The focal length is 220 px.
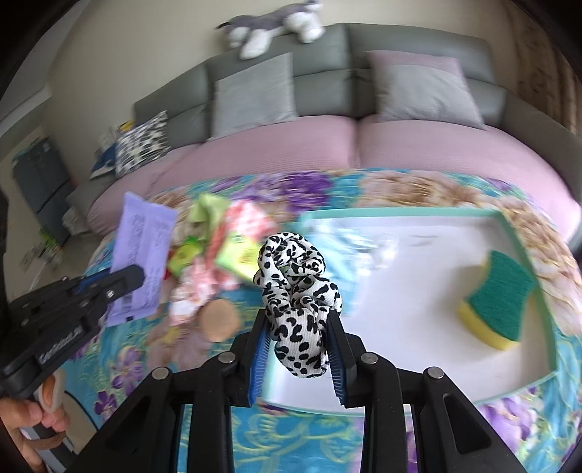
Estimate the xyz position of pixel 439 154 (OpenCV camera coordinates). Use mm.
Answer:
(337, -238, 402)

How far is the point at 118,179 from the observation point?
103.4 centimetres

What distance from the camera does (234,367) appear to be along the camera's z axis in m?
0.073

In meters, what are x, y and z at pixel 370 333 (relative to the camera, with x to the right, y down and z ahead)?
(0.072, 0.073, 0.196)

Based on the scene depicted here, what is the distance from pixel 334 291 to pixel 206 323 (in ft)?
0.565

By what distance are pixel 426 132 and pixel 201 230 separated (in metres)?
0.631

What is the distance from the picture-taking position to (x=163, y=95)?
0.992m

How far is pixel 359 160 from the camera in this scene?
496 millimetres

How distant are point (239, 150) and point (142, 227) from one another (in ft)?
1.932

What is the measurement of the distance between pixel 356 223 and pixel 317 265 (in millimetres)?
169

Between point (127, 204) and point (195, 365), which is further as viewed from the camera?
point (195, 365)

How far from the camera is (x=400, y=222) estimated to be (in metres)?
0.268

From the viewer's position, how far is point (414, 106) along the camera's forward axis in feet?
1.776

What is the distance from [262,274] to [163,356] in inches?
8.09

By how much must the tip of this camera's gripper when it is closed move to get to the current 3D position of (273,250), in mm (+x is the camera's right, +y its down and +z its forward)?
(-14, -40, 5)

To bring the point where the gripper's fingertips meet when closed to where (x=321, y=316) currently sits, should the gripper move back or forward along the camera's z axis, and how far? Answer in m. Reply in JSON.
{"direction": "back", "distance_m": 0.021}

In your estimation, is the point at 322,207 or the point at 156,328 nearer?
the point at 156,328

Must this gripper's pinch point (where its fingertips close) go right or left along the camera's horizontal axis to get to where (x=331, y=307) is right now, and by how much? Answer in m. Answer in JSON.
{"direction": "right", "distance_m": 0.019}

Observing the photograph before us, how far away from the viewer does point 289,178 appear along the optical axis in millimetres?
431

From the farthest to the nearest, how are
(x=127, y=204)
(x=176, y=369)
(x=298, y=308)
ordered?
(x=176, y=369) > (x=127, y=204) > (x=298, y=308)

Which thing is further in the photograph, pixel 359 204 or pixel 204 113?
pixel 204 113

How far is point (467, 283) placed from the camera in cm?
19.4

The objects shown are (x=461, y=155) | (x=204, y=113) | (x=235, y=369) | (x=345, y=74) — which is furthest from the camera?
(x=204, y=113)

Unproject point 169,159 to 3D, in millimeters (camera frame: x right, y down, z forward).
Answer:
(-632, -488, 919)

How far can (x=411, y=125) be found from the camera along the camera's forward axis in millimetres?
537

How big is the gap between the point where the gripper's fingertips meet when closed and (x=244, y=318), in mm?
132

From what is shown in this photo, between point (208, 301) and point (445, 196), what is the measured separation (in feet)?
1.281
